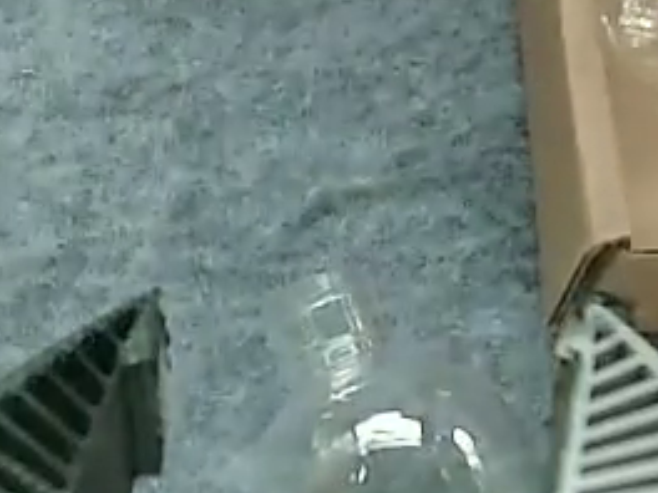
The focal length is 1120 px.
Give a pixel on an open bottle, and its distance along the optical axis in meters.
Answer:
(392, 489), 0.189 meters

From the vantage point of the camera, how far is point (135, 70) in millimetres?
217

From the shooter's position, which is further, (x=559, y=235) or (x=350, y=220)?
(x=350, y=220)

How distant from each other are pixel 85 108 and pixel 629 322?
0.105 meters

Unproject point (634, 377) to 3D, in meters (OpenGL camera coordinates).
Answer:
(0.029, -0.012, -0.114)

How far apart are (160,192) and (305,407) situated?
48 millimetres

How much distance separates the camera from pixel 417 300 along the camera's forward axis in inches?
7.87

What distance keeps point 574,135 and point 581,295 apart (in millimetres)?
28

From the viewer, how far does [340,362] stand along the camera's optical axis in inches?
7.73

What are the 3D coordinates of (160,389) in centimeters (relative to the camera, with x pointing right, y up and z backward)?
(-1.8, -1.6, -12.4)

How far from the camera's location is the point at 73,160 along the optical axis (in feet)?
0.690

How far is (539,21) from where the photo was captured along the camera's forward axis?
0.630ft

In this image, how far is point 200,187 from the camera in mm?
208

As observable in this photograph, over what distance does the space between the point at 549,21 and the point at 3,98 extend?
10.4 centimetres

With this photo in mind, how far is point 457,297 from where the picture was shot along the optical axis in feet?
0.656

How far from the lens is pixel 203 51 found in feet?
0.715

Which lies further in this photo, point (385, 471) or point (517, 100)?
point (517, 100)
